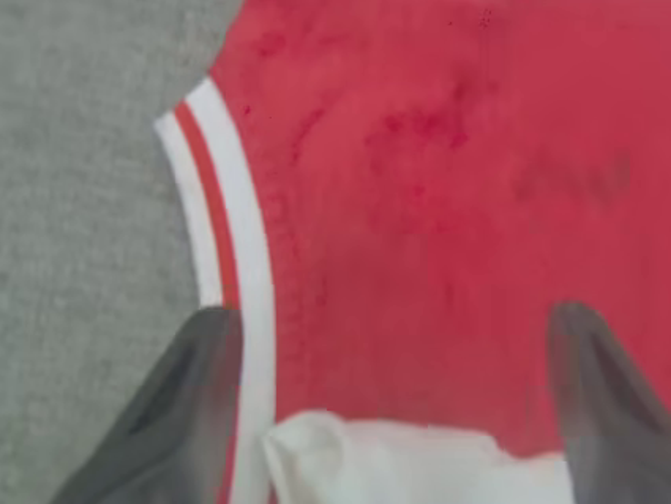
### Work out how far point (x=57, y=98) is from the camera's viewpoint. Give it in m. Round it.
0.17

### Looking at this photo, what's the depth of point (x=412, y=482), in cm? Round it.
15

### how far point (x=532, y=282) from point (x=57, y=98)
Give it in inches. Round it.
4

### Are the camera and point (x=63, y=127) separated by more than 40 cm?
No

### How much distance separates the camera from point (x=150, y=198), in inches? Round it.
7

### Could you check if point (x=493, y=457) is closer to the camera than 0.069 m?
No

